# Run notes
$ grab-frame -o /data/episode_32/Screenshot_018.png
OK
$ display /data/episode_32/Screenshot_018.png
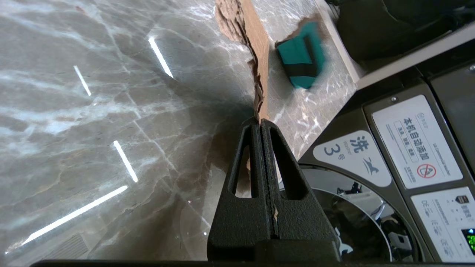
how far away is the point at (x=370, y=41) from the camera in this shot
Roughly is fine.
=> 573 millimeters
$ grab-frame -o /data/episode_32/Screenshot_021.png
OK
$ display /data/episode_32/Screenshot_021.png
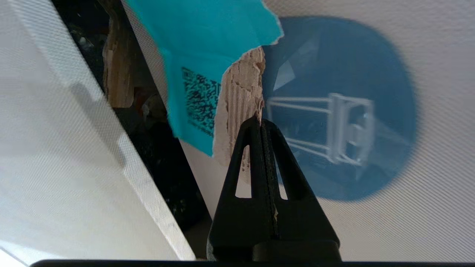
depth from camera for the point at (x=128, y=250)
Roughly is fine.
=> 222 millimeters
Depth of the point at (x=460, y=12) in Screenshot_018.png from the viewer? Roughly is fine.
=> 476 millimeters
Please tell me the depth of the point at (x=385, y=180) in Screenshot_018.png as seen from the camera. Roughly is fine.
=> 545 millimeters
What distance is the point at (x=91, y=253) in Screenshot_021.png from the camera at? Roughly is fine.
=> 252 millimeters
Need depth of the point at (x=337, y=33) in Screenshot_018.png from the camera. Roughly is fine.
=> 581 millimeters
